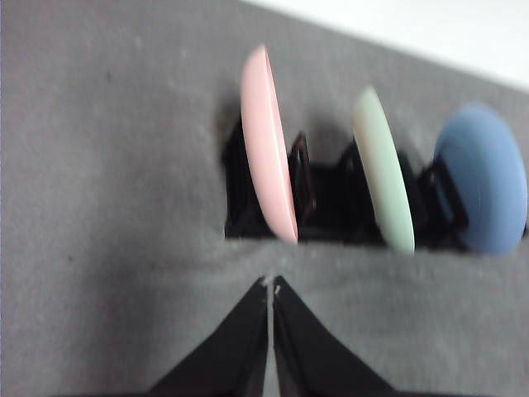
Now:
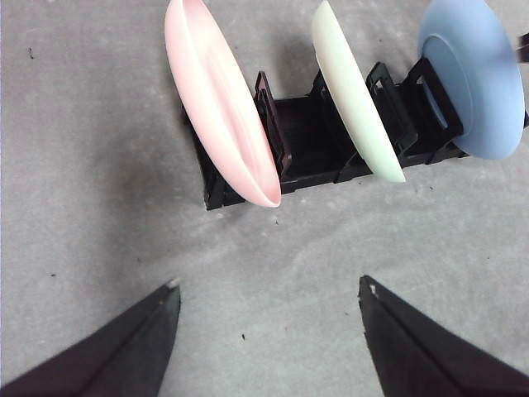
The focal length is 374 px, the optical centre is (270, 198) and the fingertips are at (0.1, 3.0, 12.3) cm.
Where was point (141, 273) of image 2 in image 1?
[151, 278]
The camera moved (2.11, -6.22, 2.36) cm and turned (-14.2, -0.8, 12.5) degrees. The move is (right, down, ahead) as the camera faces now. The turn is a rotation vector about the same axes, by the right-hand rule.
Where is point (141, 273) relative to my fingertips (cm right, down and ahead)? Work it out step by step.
Match in image 1: (151, 278)
Lens distortion: small
With the camera's turn undone = (151, 278) rotated by (14.2, 0.8, -12.5) degrees = (170, 207)
Disparity in y = 207 − 273 = -66 px
Pixels from centre = 207 − 198 = 9 px
Depth = (focal length × move down − pixels from centre × move ahead) ÷ disparity = (374 × (-6.22) − 9 × 2.36) ÷ (-66) = (-2326.28 − 21.24) ÷ (-66) = -2347.52 ÷ (-66) = 35.6 cm
Right of the camera ≈ -12.2 cm
Down from the camera ≈ 7.0 cm
Offset = (right, down, depth) − fingertips = (-12.2, 7.0, 35.6) − (0.1, 3.0, 12.3) = (-12.3, 4.0, 23.3) cm
Between the fingers? no
